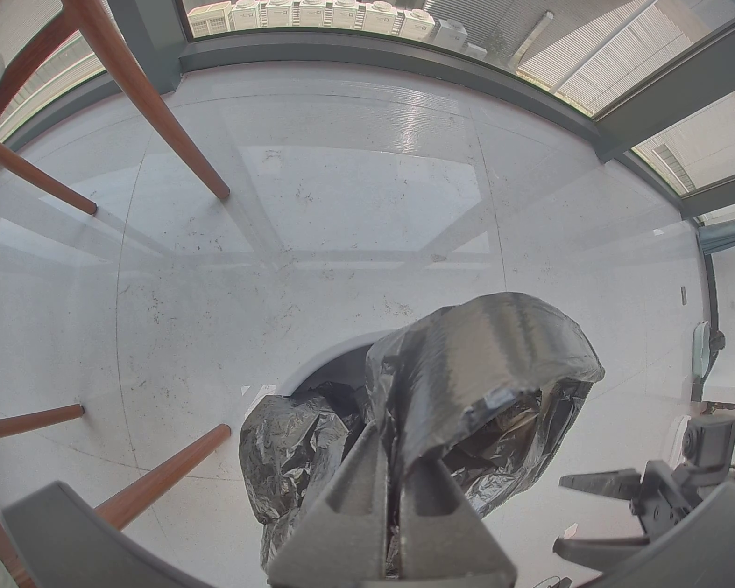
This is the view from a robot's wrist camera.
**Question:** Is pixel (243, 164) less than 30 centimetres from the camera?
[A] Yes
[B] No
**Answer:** B

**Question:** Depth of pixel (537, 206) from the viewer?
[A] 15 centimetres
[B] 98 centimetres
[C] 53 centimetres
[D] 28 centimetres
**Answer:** C

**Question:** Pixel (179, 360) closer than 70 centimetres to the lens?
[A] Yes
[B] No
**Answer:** A

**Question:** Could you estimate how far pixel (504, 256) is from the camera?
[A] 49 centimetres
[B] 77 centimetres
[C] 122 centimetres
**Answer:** A

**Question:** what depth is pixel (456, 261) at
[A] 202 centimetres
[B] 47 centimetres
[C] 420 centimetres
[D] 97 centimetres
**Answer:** B

